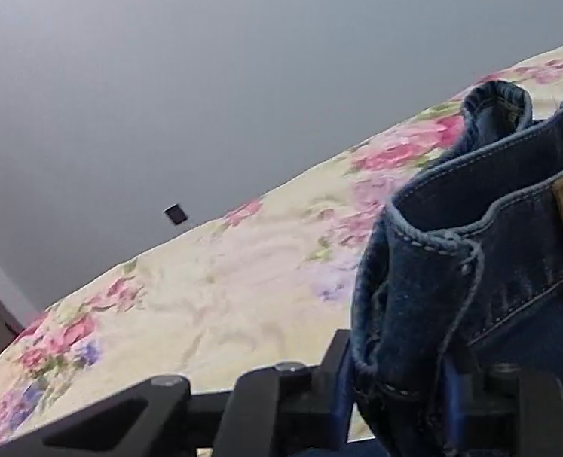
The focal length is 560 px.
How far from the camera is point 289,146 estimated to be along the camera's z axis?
214.6 centimetres

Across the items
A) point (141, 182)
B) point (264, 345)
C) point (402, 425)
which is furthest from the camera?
point (141, 182)

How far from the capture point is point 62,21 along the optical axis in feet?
6.899

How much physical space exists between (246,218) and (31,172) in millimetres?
1986

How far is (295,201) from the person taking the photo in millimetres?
917

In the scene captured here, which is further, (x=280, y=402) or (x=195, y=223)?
(x=195, y=223)

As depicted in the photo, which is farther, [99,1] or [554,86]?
[99,1]

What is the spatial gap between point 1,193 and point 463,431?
302.7 cm

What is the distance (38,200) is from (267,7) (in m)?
1.528

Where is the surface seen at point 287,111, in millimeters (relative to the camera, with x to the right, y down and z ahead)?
(16, -433, 2071)

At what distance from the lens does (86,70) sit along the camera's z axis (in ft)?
7.207

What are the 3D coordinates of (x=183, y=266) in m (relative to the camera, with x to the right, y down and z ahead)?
(-0.174, 0.067, 0.987)

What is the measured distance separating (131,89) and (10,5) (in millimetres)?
715

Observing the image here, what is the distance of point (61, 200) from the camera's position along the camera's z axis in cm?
260.7

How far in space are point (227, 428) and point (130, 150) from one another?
2382 millimetres

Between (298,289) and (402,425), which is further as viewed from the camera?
(298,289)

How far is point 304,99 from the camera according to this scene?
2030 mm

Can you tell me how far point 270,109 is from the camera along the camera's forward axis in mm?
2086

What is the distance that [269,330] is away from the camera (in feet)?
2.133

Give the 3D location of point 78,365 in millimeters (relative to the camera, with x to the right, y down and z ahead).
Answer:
(-359, 233, 916)

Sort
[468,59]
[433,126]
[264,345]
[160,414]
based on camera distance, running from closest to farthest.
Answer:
[160,414] → [264,345] → [433,126] → [468,59]

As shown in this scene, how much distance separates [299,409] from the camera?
93 millimetres

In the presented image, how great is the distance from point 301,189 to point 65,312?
2.167 feet
